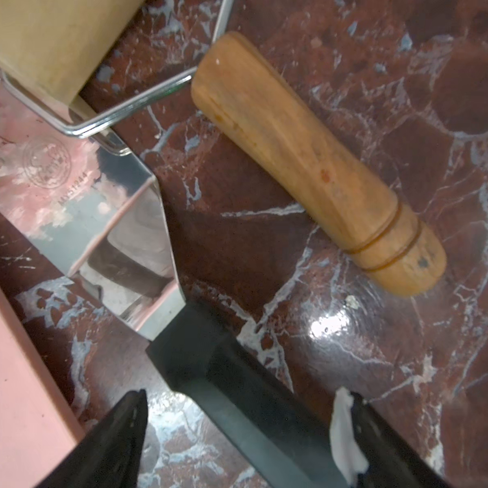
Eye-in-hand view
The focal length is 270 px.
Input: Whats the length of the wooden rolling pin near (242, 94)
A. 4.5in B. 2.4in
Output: A
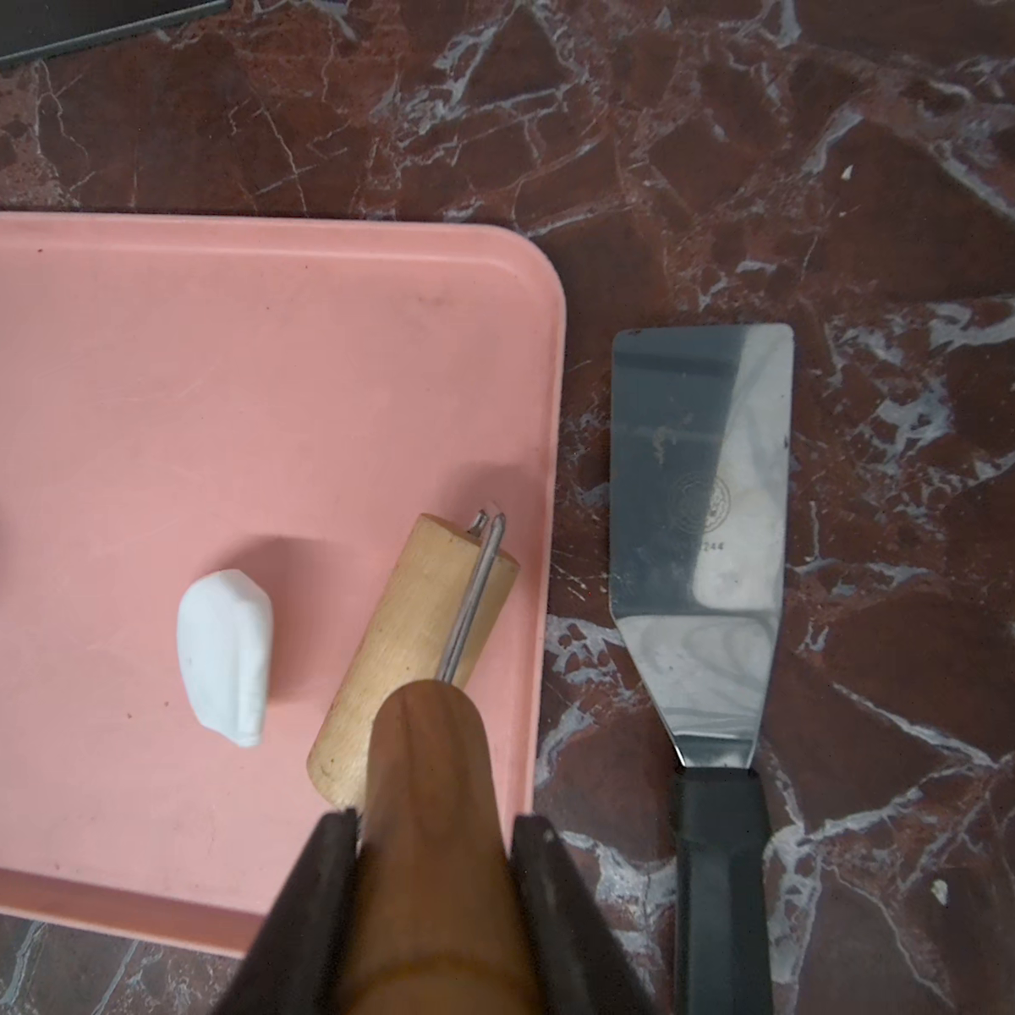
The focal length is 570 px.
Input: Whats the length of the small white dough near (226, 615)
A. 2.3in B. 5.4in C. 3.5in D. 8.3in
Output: A
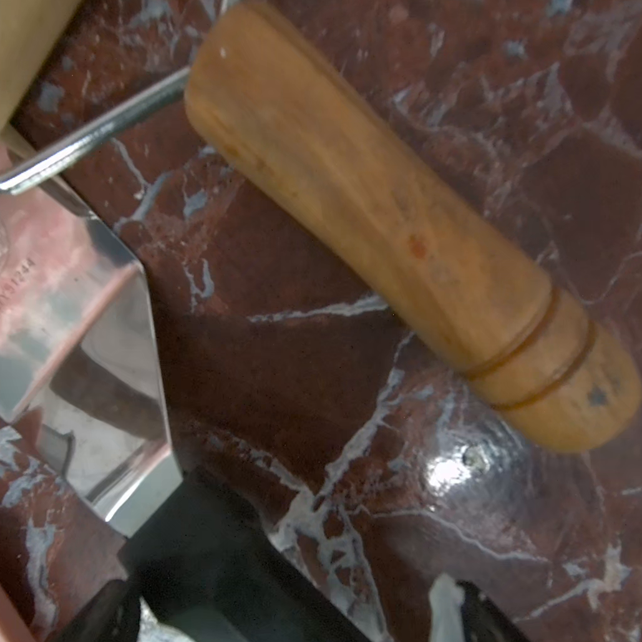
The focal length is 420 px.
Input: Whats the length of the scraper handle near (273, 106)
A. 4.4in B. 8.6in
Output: A
